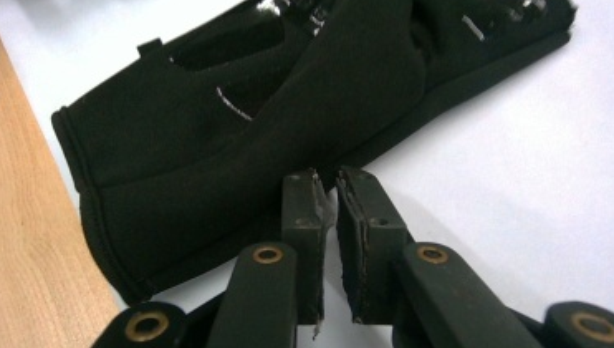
Measured in 3D, the distance from the spot at pixel (27, 73) to the spot at pixel (578, 116) is 22.6cm.
From where the picture was taken, the spot at pixel (464, 131) is about 12.8cm away.
The range from the camera to the spot at pixel (432, 2) is 13.1cm.
